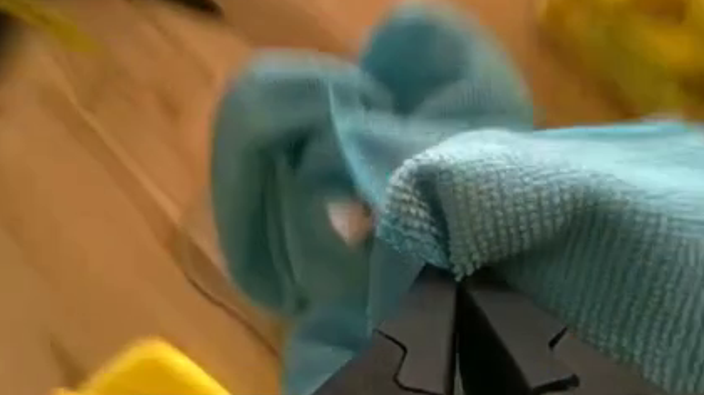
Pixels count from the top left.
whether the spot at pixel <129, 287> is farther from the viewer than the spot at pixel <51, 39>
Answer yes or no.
no
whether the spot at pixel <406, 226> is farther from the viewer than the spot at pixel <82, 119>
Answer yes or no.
no
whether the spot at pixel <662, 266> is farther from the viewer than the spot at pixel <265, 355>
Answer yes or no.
no
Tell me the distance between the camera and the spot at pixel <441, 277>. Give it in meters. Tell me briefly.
Somewhere near 0.096 metres.
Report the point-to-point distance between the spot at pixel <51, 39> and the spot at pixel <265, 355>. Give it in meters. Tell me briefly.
I get 0.296 metres.
